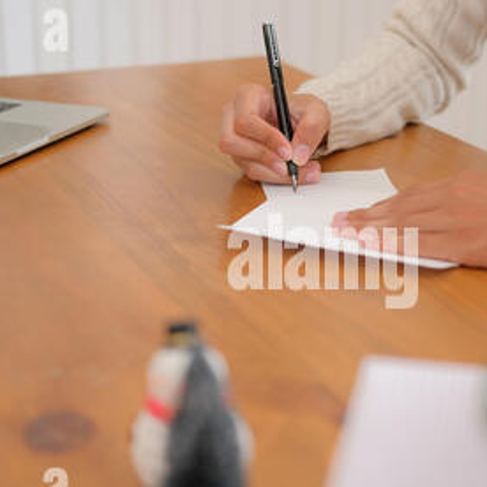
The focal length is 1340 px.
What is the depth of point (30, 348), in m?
0.843
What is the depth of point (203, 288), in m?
0.915
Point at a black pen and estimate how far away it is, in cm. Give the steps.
Pixel: (279, 94)
Endpoints: (267, 23), (297, 191)
Size in the image = sqrt((297 - 267)^2 + (191 - 23)^2) = 171 px
Physical size: about 14.7 cm
Depth = focal length * physical size / size in the image = 1340 * 14.7 / 171 = 115.2 cm
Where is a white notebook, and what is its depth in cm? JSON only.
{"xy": [436, 456], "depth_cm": 72.6}
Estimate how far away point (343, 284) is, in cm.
92.5
